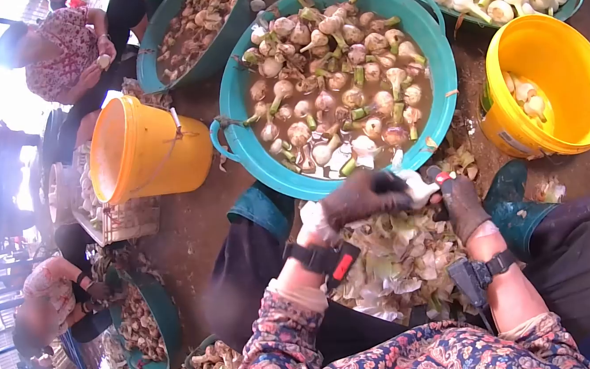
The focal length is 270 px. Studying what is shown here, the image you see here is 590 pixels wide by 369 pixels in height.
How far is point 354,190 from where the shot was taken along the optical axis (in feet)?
1.166

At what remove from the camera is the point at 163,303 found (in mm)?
1001

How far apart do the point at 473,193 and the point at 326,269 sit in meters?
0.235

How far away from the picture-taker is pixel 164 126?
69.1cm

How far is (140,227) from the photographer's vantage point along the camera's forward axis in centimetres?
97.0

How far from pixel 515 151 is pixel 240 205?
0.605 metres

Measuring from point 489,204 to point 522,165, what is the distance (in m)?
0.143

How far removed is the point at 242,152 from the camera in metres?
0.618

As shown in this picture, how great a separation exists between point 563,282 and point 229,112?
0.755 m

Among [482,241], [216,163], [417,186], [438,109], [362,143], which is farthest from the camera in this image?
[216,163]

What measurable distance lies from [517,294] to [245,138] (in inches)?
24.90

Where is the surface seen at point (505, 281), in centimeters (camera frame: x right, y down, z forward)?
(26.2, 12.2, 25.3)

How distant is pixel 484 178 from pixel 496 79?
296 mm

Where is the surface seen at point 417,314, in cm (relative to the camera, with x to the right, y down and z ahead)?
(21.7, 24.1, 42.4)

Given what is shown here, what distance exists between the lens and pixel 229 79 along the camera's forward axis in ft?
2.206

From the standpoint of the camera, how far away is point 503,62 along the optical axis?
47.1 centimetres

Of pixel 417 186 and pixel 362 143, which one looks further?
pixel 362 143

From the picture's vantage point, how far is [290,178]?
23.93 inches

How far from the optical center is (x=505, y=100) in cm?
31.7

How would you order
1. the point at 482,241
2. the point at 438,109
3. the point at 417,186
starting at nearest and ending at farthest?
the point at 482,241 < the point at 417,186 < the point at 438,109

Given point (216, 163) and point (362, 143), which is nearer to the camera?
point (362, 143)

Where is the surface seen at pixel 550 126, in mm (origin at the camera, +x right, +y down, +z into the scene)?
(616, -167, 443)

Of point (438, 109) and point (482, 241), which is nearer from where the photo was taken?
point (482, 241)
